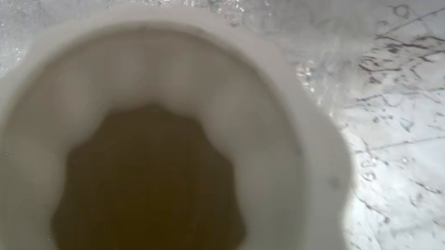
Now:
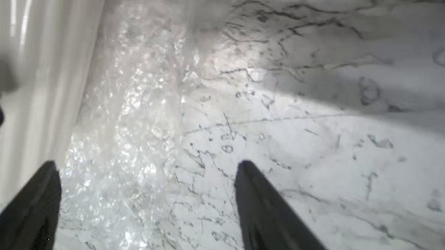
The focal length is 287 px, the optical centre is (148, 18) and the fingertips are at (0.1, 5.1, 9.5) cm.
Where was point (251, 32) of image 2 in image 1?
[383, 62]
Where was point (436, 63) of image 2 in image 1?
out of view
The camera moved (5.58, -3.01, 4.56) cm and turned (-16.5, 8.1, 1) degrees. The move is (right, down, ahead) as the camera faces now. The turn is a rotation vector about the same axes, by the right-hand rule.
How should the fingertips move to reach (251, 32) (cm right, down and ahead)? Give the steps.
Match in image 1: (383, 62)
Lens distortion: small
Without the rotation = (383, 62) rotated by (16.5, -8.1, -1) degrees = (322, -25)
Shift in x = 322 - 251 = 71 px
Pixels from centre = 322 - 148 = 174 px
Depth = (focal length * move right - pixels from centre * move ahead) / shift = (287 * 5.58 - 174 * 4.56) / 71 = (1601.46 - 793.44) / 71 = 808.02 / 71 = 11.4 cm
Right of the camera = (x - centre x) * depth / focal length = (251 - 148) * 11.4 / 287 = 4.1 cm
Down from the camera = (y - centre y) * depth / focal length = (32 - 18) * 11.4 / 287 = 0.6 cm
From the fingertips = (right, down, depth) - fingertips = (4.1, 0.6, 11.4) - (0.1, 5.1, 9.5) = (4.0, -4.5, 1.9) cm
Is that point where the fingertips would close? no
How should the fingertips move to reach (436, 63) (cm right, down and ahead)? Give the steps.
Match in image 1: out of view, so can't triangulate
Depth ≈ 8.8 cm
Right of the camera = (x - centre x) * depth / focal length = (436 - 148) * 8.8 / 287 = 8.8 cm
Down from the camera = (y - centre y) * depth / focal length = (63 - 18) * 8.8 / 287 = 1.4 cm
From the fingertips = (right, down, depth) - fingertips = (8.8, 1.4, 8.8) - (0.1, 5.1, 9.5) = (8.7, -3.7, -0.7) cm
Is that point where the fingertips would close? no
